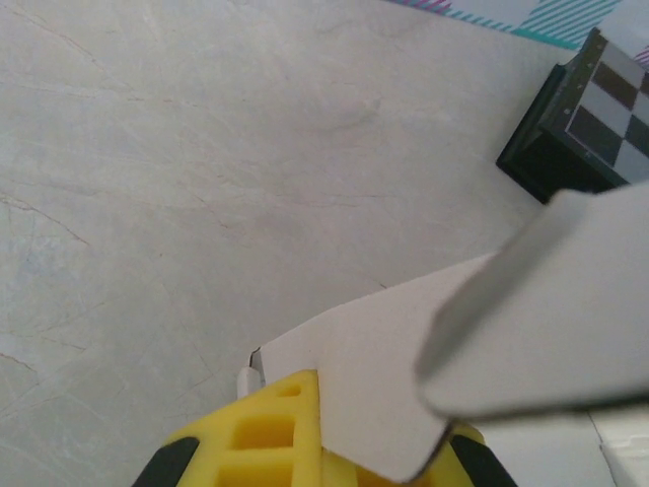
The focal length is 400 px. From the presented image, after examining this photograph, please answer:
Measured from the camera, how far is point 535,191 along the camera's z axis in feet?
0.938

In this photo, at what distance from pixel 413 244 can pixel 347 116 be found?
9.6 centimetres

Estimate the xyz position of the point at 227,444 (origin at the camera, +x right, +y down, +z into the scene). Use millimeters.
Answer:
(-14, 31, 62)

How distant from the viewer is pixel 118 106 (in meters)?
0.210

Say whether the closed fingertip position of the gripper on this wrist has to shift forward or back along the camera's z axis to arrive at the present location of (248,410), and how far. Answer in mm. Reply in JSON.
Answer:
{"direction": "back", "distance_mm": 21}

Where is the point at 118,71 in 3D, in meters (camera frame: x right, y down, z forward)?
(-0.111, -0.096, 0.219)

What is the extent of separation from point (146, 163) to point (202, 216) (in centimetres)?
4.0

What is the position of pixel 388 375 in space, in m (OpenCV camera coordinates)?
(0.011, 0.021, 0.063)

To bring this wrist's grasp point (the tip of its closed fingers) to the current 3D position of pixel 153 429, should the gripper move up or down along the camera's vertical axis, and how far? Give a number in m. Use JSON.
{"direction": "down", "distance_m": 0.037}

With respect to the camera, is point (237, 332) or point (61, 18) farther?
point (61, 18)

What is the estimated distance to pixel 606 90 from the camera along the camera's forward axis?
0.306 metres

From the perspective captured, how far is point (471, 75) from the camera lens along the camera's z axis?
330 mm

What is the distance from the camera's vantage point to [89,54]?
8.58 inches

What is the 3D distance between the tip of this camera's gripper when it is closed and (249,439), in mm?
25

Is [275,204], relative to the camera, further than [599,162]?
No

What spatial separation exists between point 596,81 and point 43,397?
1.319 feet

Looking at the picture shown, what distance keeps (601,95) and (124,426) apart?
37.5 centimetres

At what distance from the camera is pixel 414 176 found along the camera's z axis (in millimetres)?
258

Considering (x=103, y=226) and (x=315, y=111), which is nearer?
(x=103, y=226)

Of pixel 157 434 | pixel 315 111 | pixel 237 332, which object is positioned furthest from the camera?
pixel 315 111

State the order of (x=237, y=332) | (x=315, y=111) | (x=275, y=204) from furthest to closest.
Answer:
(x=315, y=111)
(x=275, y=204)
(x=237, y=332)

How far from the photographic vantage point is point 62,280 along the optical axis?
0.543 feet

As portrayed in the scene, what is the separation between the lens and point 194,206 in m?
0.199

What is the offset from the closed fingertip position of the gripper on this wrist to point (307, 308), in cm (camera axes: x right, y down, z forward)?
(-0.6, -0.4, 10.3)

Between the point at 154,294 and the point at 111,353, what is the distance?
0.029 m

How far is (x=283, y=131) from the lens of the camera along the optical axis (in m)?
0.239

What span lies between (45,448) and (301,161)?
17.6 cm
